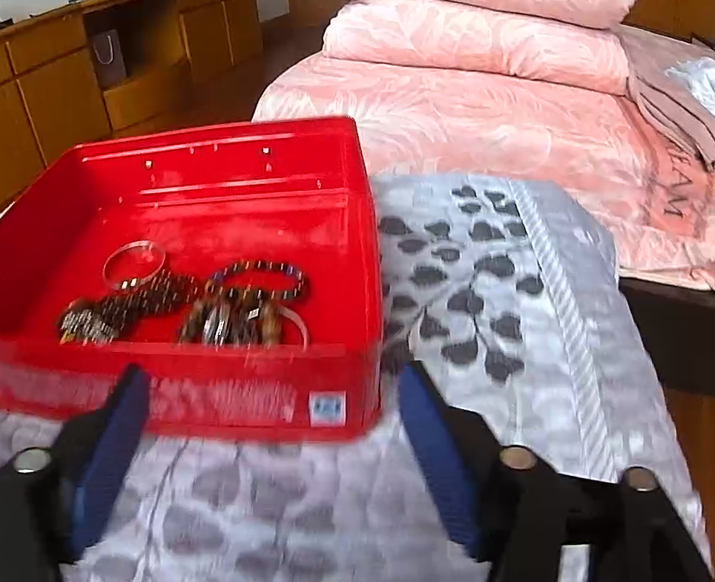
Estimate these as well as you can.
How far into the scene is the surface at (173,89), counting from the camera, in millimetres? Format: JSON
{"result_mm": 1879}
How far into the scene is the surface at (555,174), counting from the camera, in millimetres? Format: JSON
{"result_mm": 632}
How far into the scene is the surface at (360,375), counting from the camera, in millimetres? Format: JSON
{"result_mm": 174}
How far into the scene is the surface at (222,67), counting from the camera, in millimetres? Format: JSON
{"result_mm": 2300}
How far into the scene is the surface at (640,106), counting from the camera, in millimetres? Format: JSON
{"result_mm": 672}
